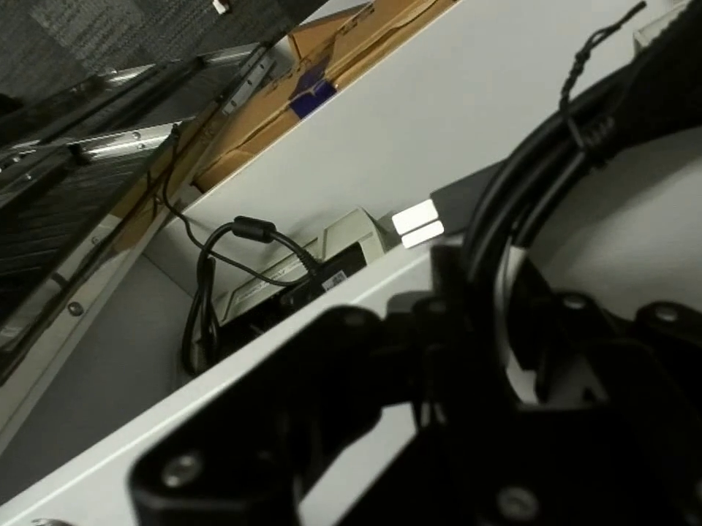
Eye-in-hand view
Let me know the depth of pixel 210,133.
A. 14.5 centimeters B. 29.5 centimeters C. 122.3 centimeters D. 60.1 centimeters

D

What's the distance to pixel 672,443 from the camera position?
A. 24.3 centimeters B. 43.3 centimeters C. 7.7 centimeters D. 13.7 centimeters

C

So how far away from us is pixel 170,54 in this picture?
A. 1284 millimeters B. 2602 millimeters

A

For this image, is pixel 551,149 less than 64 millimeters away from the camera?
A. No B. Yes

A

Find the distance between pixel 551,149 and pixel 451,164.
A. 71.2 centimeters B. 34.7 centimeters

B

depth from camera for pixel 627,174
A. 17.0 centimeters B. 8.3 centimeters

A

